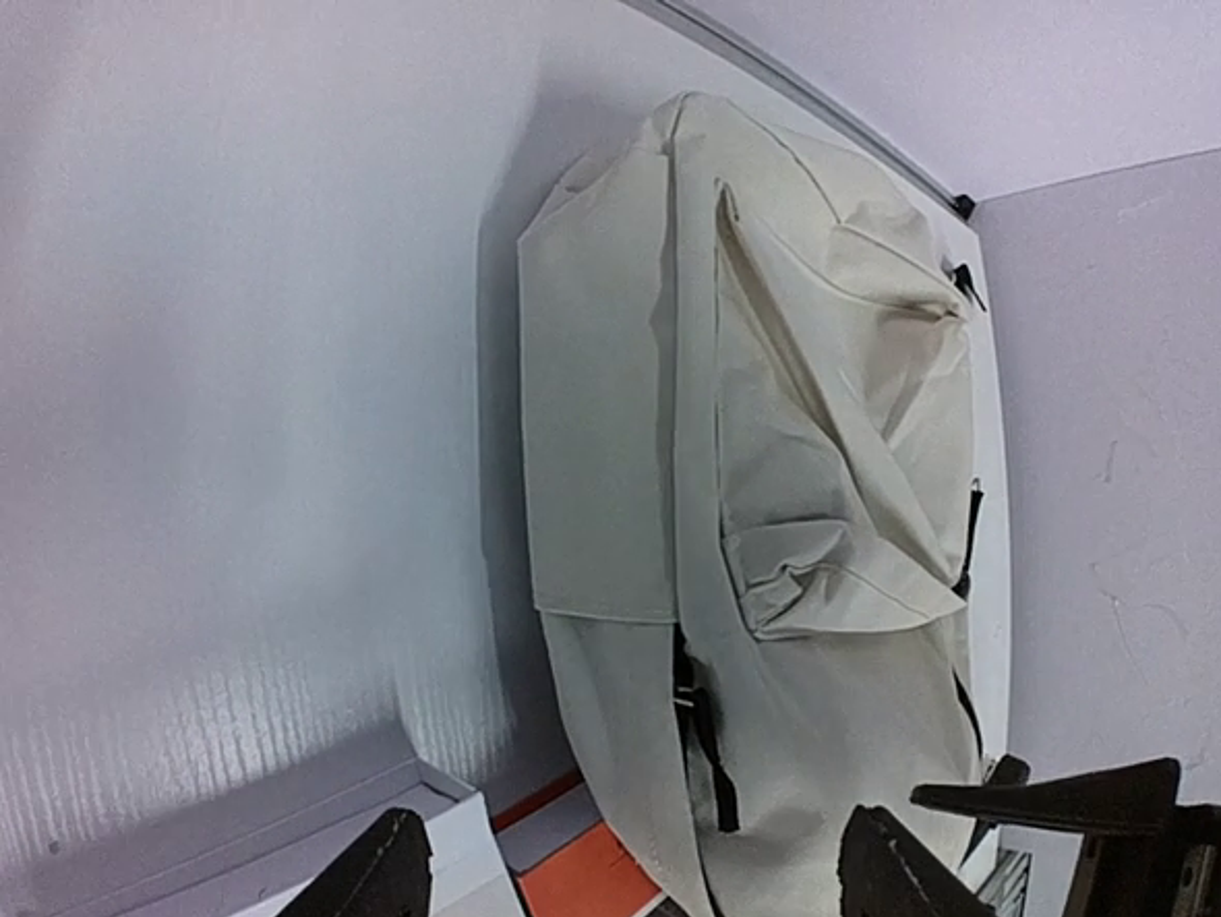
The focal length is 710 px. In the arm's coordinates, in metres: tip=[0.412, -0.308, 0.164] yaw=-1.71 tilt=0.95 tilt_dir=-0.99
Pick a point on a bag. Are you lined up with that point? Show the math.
Bag: at (748, 352)
Where the gripper would land if lowered vertically: (294, 686)
Offset right in the picture ≈ 0.143 m
Offset up in the picture ≈ 0.122 m
Picture right, in the arm's axes = (cos(yaw), sin(yaw)) = (cos(-1.71), sin(-1.71)) = (-0.139, -0.990)
Picture up, in the arm's axes = (-sin(yaw), cos(yaw)) = (0.990, -0.139)
Move = offset right × picture right + offset up × picture up = 0.143 × (-0.139, -0.990) + 0.122 × (0.990, -0.139) = (0.101, -0.159) m
New position = tip + move = (0.412, -0.308) + (0.101, -0.159) = (0.513, -0.467) m
Distance to move = √(0.101² + (-0.159)²) = 0.188 m
Lined up (within 0.02 m)? 0.188 ≥ 0.02, so no
